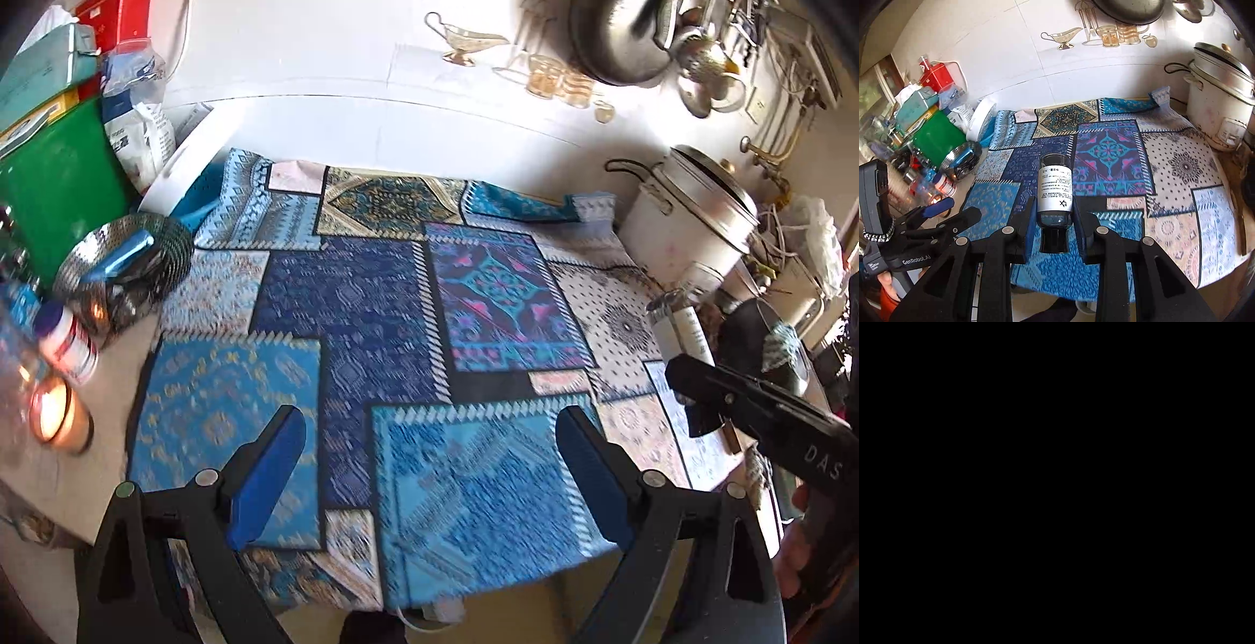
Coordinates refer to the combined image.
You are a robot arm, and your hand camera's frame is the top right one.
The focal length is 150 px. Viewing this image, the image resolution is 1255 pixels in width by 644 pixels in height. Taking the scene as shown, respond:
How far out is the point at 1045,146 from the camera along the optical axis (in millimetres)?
466

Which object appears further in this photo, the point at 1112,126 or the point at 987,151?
the point at 987,151

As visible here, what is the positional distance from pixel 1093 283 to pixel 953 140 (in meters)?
0.65

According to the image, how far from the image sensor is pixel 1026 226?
0.08 m

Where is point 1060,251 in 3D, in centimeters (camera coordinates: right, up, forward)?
(0.6, -6.1, 9.4)

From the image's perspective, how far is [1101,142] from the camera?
406 mm

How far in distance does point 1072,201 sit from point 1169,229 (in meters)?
0.25

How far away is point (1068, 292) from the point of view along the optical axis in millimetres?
198

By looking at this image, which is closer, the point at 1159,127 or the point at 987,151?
the point at 1159,127

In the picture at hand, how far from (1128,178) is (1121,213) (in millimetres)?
84

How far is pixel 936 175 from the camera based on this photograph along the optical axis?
43.4 cm

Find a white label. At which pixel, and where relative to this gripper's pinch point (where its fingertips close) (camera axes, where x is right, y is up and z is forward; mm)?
[1055, 188], offset (1, 19, -21)

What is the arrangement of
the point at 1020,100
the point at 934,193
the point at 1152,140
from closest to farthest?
the point at 1152,140 → the point at 934,193 → the point at 1020,100

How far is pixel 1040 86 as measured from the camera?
487 millimetres

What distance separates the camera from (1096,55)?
0.36 metres

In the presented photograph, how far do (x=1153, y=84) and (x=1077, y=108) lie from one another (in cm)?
28.9

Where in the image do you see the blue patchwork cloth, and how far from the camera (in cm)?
[1119, 158], 35.2 cm

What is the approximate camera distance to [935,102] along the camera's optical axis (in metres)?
0.43

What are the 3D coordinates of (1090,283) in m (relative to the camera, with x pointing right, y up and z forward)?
(0.068, -0.210, 0.199)
